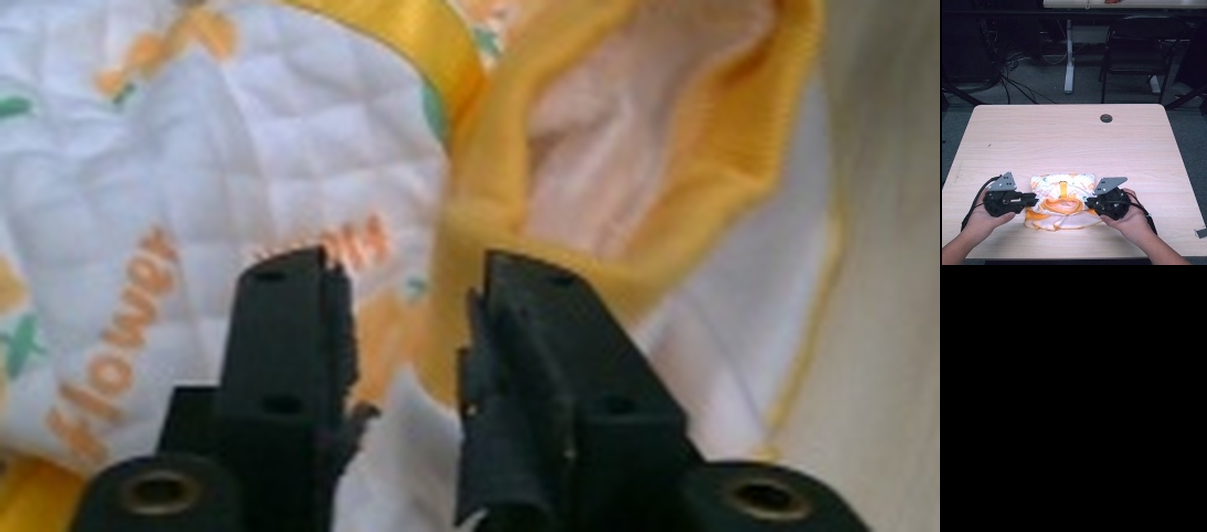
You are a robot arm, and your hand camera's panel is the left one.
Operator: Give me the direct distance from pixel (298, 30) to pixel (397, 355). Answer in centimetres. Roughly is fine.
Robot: 6 centimetres.
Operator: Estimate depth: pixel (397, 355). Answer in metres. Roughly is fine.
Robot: 0.14 metres.
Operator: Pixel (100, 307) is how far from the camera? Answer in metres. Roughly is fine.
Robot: 0.14 metres.
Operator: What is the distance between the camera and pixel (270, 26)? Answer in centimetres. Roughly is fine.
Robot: 16 centimetres.
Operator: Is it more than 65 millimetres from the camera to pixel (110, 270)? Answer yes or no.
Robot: Yes.
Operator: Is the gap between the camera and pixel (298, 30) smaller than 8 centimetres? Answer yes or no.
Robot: No.
